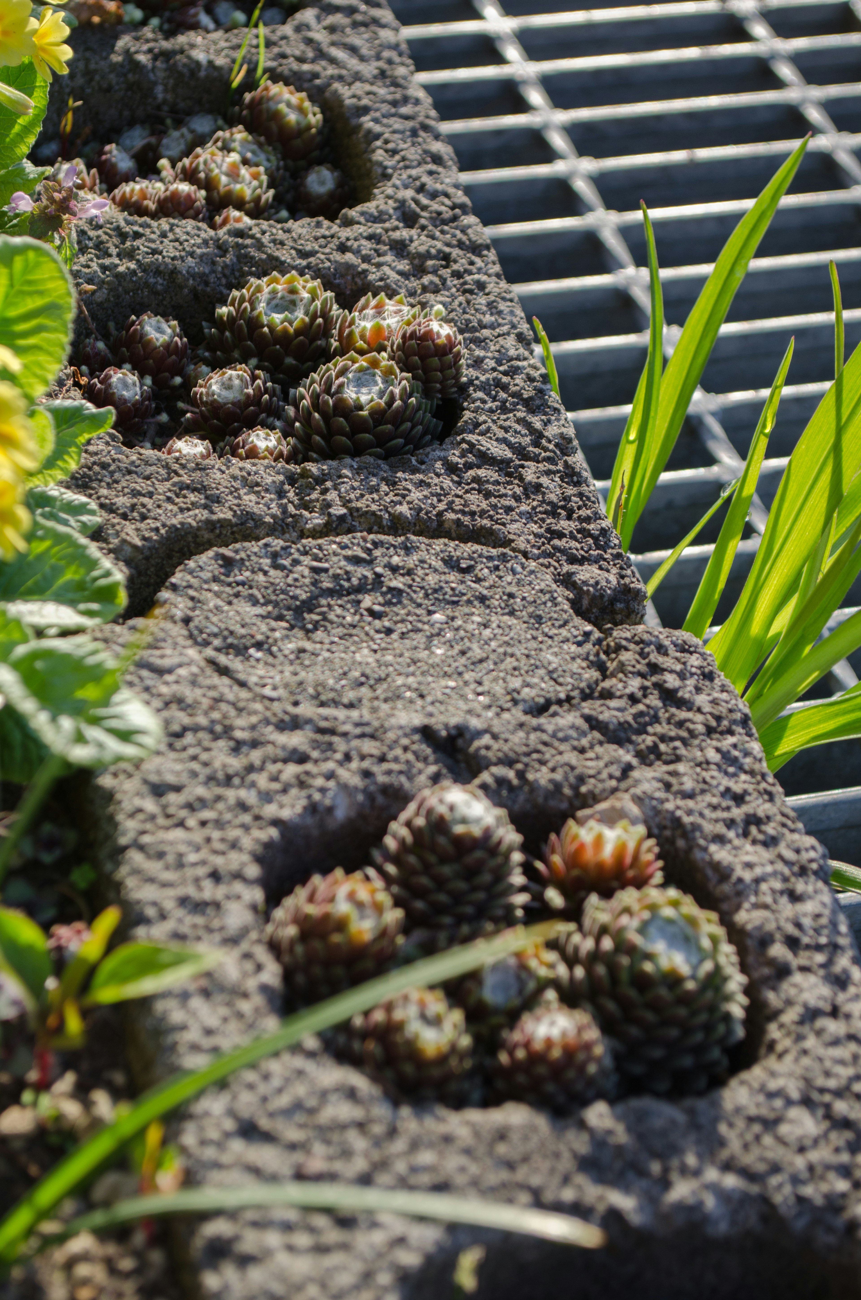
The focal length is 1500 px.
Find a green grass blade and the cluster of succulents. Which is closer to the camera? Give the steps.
Green grass blade: pixel (345, 1205), depth ≈ 28.6 cm
Cluster of succulents: pixel (532, 997), depth ≈ 35.7 cm
Compare the depths: 28.6 < 35.7
Closer to the camera: green grass blade
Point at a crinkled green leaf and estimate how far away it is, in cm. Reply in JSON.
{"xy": [69, 437], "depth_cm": 42.0}
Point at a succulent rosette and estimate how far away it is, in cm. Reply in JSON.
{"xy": [659, 984], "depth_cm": 34.9}
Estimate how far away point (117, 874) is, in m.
0.359
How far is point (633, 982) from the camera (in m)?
0.351
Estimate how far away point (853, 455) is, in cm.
46.7
